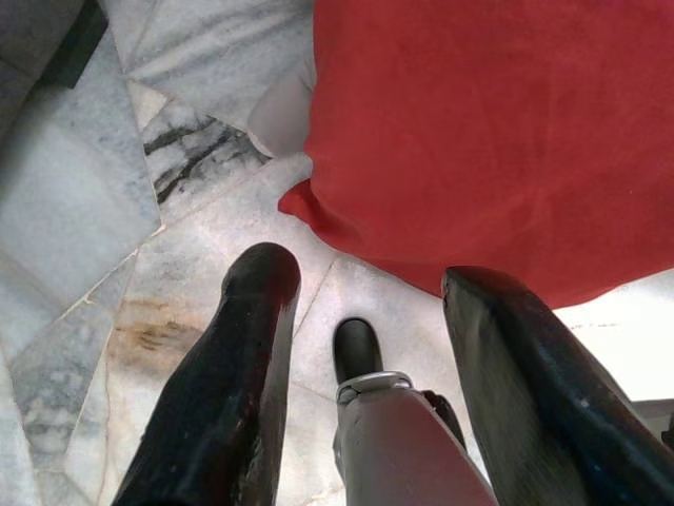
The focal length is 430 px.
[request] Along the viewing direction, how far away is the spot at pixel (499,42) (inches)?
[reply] 7.6 in
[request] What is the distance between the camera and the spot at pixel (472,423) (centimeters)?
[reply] 8.8 cm
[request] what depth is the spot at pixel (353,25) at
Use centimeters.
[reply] 23.2 cm
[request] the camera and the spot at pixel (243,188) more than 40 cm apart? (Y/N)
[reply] Y
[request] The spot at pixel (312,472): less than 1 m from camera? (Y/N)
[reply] Y
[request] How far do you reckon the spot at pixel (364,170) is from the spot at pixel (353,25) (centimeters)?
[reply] 12.4 cm
